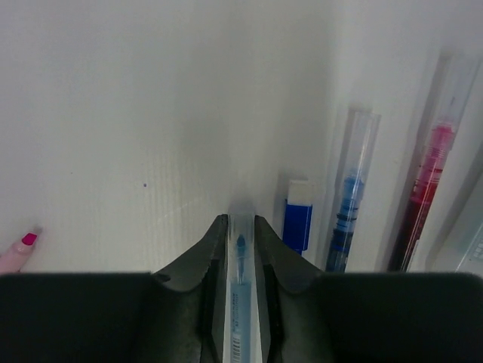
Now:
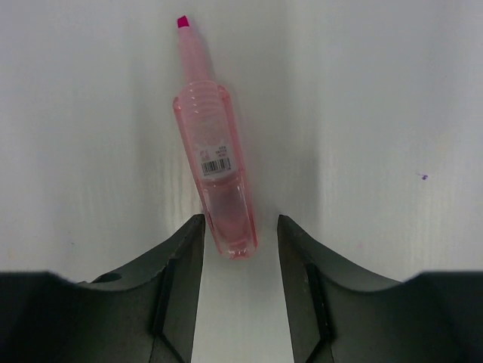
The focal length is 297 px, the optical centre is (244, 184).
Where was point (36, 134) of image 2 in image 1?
out of view
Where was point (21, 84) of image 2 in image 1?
out of view
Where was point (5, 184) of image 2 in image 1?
out of view
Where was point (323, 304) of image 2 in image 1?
on the gripper
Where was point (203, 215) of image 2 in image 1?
on the gripper
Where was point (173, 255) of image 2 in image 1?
on the gripper
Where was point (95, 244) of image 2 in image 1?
out of view
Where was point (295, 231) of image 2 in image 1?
on the gripper
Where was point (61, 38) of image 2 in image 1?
out of view
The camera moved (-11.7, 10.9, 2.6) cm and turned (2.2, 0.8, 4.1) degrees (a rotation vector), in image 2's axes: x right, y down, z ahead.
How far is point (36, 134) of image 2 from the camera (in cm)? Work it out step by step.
Same point in image 1: out of view, so can't triangulate
Depth: about 15.2 cm
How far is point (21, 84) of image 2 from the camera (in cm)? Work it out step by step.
Same point in image 1: out of view, so can't triangulate
Depth: about 14.8 cm
